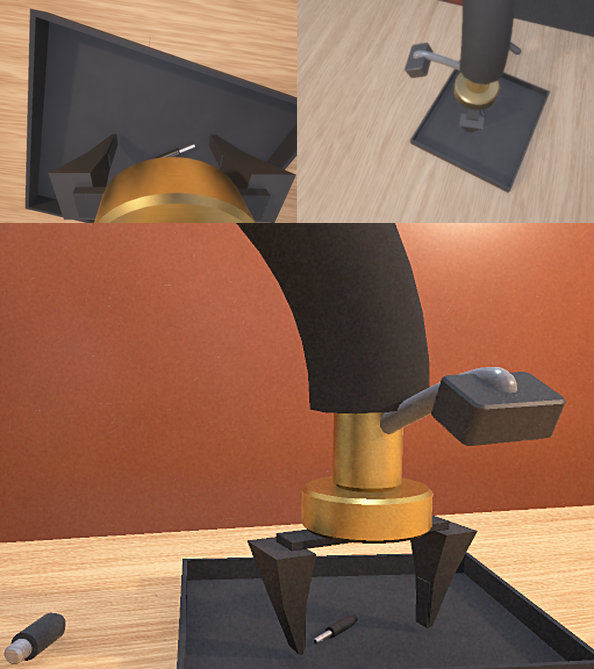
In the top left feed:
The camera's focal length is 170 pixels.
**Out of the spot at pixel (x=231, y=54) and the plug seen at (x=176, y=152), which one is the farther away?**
plug seen at (x=176, y=152)

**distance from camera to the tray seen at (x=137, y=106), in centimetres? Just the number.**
16.8

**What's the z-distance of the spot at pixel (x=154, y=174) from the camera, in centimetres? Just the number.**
8.0

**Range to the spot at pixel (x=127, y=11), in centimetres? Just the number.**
13.8

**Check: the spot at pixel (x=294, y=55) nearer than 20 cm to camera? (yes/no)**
yes

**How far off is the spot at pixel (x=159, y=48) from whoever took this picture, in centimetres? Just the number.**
14.9

